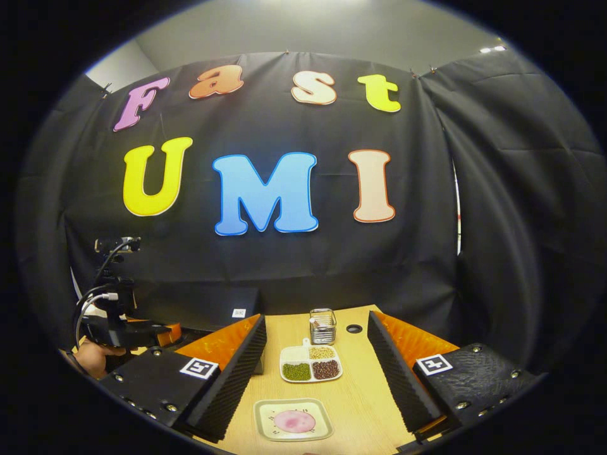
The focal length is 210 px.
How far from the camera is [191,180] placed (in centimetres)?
59.7

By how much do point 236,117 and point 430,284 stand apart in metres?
1.101

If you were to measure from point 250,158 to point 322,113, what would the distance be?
1.099ft

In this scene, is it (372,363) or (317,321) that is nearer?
(372,363)

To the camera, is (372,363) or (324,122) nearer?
(372,363)

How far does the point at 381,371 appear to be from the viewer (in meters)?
0.371

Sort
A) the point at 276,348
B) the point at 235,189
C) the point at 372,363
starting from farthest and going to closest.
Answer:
the point at 235,189, the point at 276,348, the point at 372,363

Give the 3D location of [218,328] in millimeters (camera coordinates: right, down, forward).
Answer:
(-181, 237, 350)

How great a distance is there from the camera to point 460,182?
687 mm

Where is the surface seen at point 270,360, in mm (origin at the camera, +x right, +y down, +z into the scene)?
(-96, 416, 445)

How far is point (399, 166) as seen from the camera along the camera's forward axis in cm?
71.2

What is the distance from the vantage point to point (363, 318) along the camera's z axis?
65.8cm

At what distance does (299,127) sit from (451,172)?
69.6 centimetres

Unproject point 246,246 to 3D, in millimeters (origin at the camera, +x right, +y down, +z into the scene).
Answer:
(-190, 69, 652)

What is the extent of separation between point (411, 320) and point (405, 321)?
32 millimetres

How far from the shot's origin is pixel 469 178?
641 millimetres

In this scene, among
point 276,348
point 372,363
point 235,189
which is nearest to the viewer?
point 372,363

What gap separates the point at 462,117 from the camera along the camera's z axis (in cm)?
59.7

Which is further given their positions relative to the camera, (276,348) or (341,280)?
(341,280)

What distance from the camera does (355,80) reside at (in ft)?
2.226

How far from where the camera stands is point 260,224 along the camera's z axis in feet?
2.117

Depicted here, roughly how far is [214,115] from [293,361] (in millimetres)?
930

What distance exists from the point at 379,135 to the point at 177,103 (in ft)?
2.752
